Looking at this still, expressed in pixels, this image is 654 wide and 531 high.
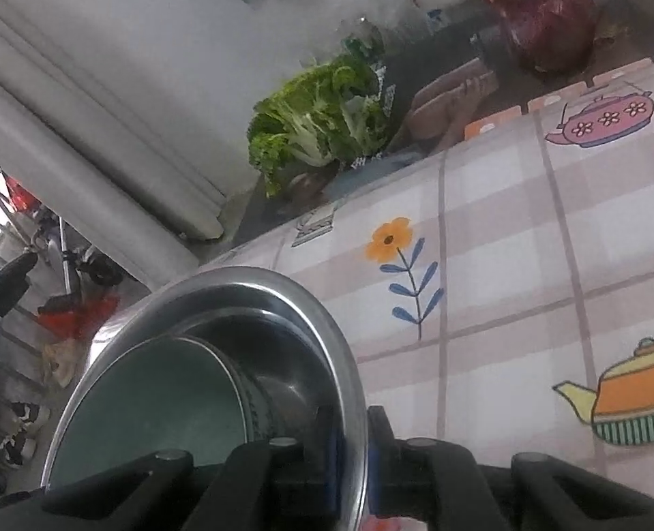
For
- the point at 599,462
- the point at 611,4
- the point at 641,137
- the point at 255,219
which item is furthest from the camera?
the point at 255,219

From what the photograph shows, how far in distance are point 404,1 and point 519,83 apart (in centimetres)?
146.1

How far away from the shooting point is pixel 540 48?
1.219ft

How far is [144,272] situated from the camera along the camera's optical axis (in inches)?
65.82

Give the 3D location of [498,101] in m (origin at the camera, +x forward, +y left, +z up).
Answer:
(0.442, -0.158, 0.155)

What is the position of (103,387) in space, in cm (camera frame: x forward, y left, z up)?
(19.6, 9.4, -5.0)

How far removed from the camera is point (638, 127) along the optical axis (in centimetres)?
24.8

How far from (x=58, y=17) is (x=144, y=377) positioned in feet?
5.541

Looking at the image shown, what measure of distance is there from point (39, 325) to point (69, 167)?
4.088 feet

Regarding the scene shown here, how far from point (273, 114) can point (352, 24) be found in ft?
4.884

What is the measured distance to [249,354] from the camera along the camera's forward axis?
0.187m

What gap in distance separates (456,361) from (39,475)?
214.8 cm

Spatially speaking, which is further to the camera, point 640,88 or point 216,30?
point 216,30

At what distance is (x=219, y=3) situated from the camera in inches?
70.47

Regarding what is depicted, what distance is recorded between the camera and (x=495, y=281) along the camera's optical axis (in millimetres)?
258

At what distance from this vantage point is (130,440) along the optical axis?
18.5 centimetres

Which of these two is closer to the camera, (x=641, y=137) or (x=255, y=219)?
(x=641, y=137)

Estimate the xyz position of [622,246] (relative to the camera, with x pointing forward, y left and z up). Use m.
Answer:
(0.216, -0.142, 0.011)

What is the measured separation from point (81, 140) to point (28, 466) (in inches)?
57.11

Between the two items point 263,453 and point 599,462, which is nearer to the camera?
point 263,453

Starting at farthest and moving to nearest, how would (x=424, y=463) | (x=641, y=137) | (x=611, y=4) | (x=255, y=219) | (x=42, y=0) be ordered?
(x=42, y=0), (x=255, y=219), (x=611, y=4), (x=641, y=137), (x=424, y=463)

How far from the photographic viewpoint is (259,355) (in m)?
0.184

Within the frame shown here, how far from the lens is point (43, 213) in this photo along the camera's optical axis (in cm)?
198.7
